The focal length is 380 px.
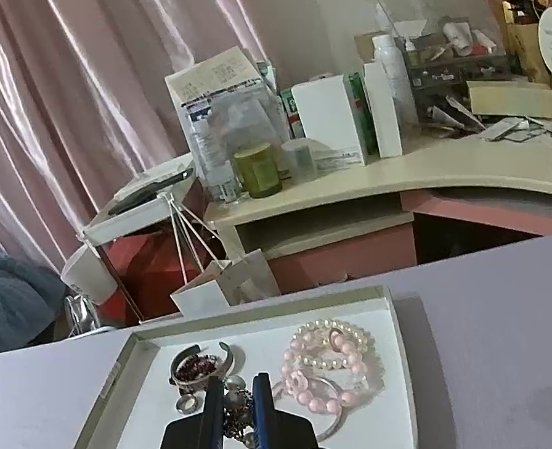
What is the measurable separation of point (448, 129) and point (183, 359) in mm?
746

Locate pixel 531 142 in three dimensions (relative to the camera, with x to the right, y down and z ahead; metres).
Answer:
(0.533, -0.196, 0.653)

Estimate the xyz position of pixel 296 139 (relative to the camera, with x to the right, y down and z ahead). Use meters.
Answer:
(0.043, -0.175, 0.770)

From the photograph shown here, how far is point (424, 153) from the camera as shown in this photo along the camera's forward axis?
2.424 feet

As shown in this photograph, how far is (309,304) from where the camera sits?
376mm

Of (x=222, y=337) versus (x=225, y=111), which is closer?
(x=222, y=337)

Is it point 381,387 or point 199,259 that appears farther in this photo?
point 199,259

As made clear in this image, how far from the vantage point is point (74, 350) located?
1.545 feet

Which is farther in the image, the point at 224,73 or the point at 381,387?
the point at 224,73

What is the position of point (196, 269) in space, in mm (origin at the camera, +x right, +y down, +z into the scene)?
(-159, 88, 745)

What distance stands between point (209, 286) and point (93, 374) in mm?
299

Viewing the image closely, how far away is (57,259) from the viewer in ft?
3.73

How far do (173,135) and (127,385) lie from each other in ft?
2.63

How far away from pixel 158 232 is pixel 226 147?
30.2cm

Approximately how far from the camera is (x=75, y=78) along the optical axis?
0.94 meters

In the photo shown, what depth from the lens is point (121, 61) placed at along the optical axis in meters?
0.90

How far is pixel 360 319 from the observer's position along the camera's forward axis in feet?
1.17

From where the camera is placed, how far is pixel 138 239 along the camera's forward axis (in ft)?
2.89

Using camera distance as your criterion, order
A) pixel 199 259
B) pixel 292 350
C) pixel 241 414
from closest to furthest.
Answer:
pixel 241 414 < pixel 292 350 < pixel 199 259

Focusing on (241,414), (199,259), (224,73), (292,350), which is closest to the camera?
(241,414)

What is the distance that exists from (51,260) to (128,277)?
58.2 cm

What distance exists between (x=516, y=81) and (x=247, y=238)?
2.552 ft

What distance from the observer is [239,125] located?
0.75 m
